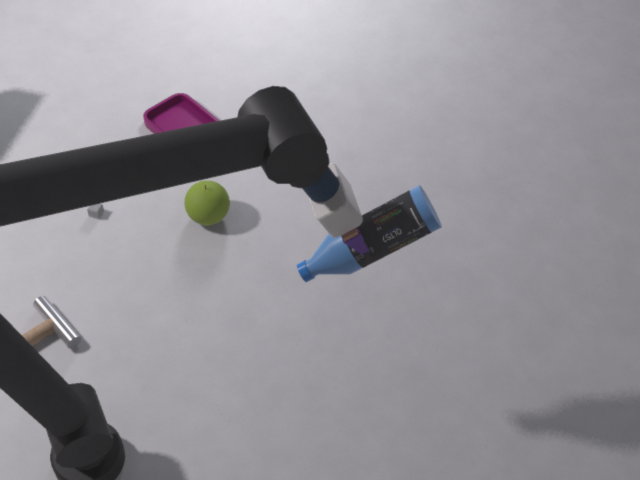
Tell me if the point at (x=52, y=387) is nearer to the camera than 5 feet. yep
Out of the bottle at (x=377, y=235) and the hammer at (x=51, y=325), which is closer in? the bottle
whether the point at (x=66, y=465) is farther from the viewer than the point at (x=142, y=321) nope
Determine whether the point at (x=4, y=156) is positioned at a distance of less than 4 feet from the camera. nope
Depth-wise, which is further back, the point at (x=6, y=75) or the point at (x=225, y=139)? the point at (x=6, y=75)
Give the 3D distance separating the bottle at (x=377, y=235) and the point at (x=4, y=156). 3.0 feet
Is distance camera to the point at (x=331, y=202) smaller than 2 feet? nope
